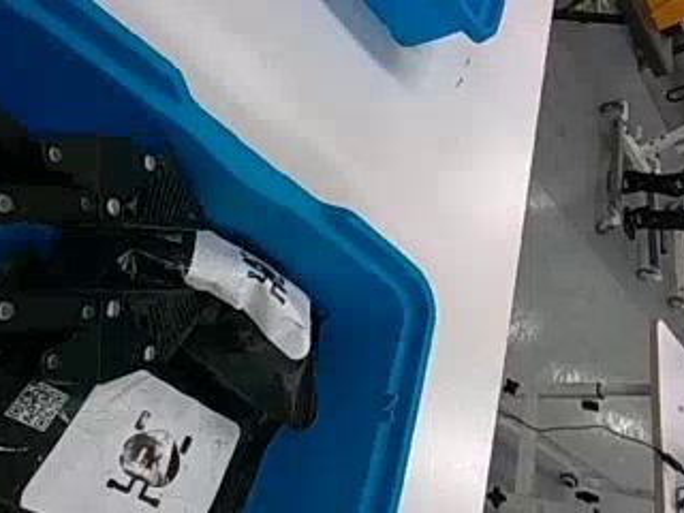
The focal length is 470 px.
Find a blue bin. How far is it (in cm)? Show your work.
Position in the image: (422, 20)
Opposite edges: (383, 23), (499, 23)
Size in pixels = 499 − 383 = 116 px
Actual size ≈ 9.1 cm
Depth = focal length × actual size ÷ size in pixels = 470 × 9.1 ÷ 116 = 36.9 cm
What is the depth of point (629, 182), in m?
2.847
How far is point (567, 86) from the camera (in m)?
2.819
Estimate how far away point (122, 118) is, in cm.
17.9
